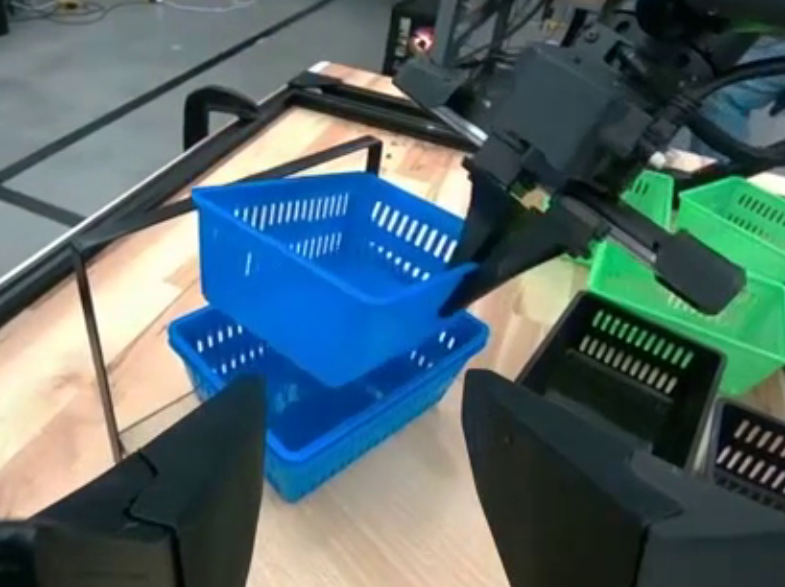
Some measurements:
the blue basket near 327,246 compared to the green basket near 749,315, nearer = the blue basket
true width of the blue basket near 327,246 = 133mm
